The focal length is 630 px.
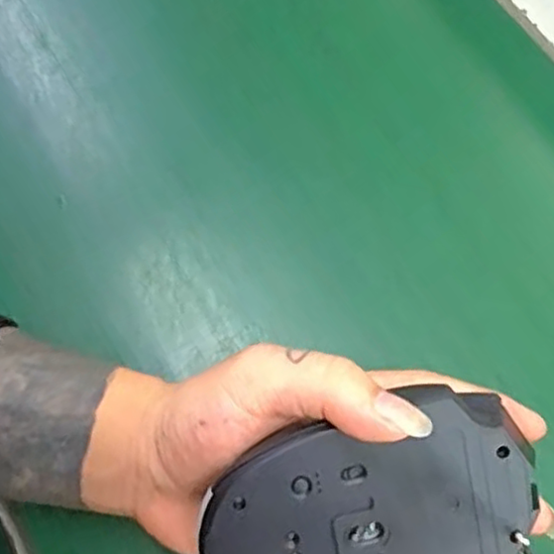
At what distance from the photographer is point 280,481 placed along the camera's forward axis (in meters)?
0.222

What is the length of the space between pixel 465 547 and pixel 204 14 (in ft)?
1.125

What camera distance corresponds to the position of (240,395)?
8.80 inches

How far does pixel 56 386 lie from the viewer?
261 mm

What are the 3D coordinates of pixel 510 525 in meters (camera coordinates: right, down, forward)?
(0.081, 0.083, 0.233)

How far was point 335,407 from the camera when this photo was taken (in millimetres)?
212

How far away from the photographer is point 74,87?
378mm

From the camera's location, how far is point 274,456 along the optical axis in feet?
0.723

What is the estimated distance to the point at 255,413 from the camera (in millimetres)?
225

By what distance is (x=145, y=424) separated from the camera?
0.250 meters

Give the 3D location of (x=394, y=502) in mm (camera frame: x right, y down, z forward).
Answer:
(40, 74, 228)

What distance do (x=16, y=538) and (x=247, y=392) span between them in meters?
0.161

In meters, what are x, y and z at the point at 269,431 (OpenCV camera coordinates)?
(-0.002, 0.051, 0.232)

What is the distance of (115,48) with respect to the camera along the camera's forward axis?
0.398 m
